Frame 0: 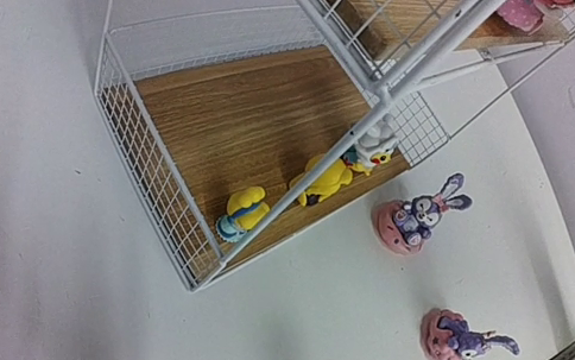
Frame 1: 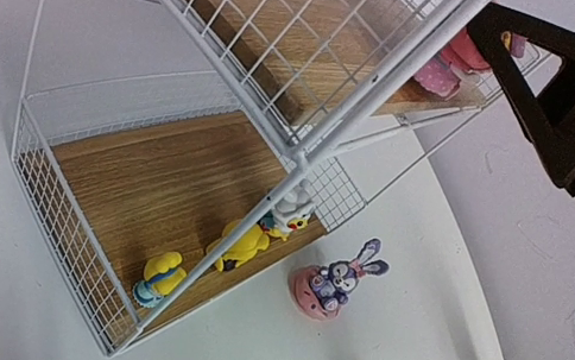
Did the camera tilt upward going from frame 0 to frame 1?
Yes
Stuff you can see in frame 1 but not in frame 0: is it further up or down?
Up
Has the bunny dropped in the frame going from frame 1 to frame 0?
No
